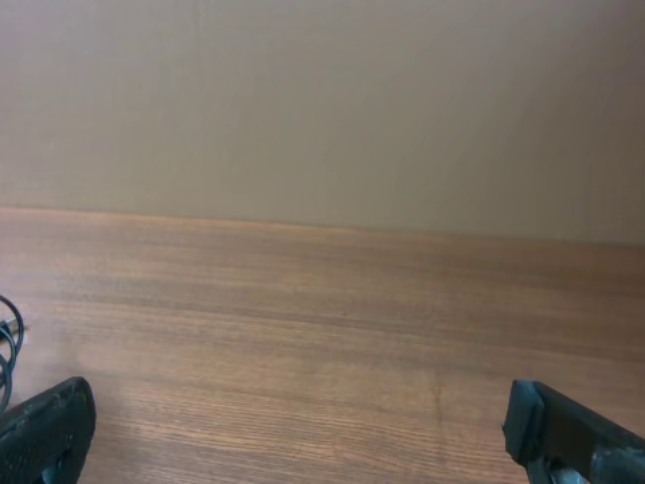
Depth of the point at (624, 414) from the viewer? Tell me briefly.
The point at (624, 414) is at a depth of 331 mm.
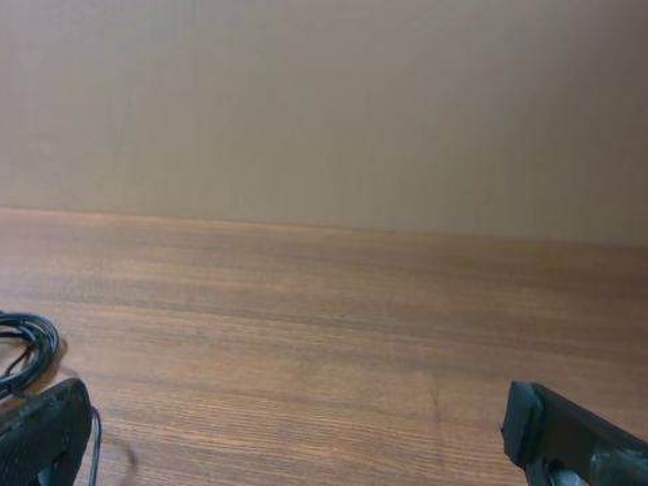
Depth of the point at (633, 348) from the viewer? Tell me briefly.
The point at (633, 348) is at a depth of 405 mm.
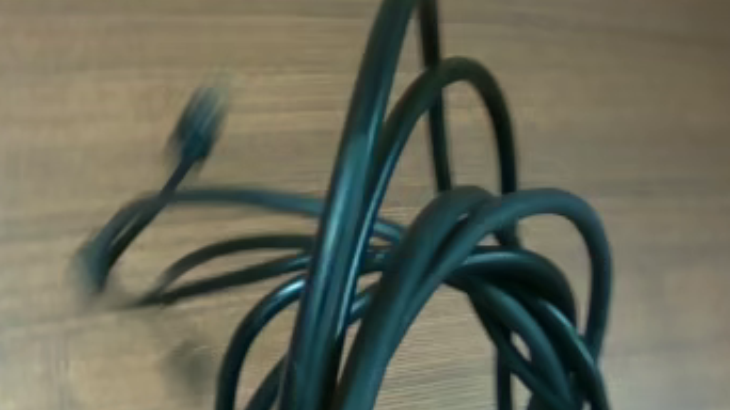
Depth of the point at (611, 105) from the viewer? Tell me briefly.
The point at (611, 105) is at a depth of 489 mm.
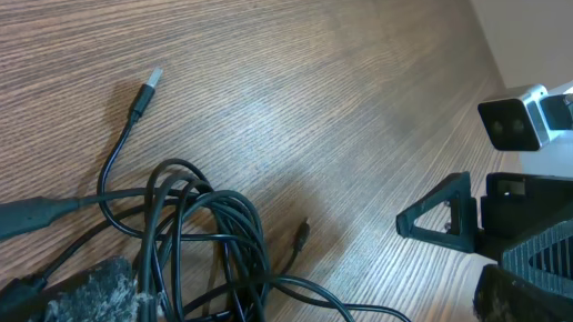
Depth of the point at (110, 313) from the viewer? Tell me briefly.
The point at (110, 313) is at a depth of 89 mm.
